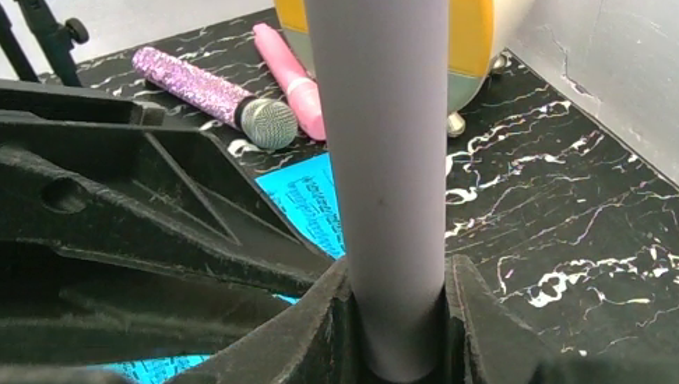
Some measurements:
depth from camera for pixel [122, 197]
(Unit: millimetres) About 158 mm.
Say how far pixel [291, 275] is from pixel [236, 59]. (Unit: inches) About 25.2 in.
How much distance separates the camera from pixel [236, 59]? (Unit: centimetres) About 77.0 cm.
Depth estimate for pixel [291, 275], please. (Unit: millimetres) About 166 mm.
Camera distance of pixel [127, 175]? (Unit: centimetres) About 18.8 cm.
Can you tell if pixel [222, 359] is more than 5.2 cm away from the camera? Yes.
